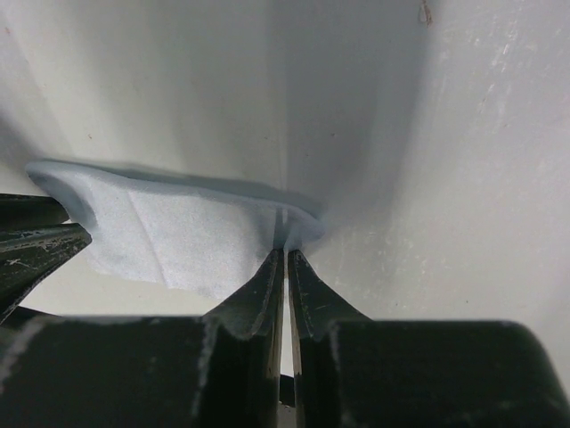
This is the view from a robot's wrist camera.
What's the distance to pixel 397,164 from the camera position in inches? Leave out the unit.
4.4
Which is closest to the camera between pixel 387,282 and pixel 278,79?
pixel 278,79
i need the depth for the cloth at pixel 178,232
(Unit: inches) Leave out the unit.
6.3
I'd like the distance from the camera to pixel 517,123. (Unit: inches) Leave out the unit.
3.7
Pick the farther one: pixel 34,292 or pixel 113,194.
pixel 34,292
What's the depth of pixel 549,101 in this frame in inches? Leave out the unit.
3.5
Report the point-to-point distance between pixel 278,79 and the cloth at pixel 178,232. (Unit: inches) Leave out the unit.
3.4
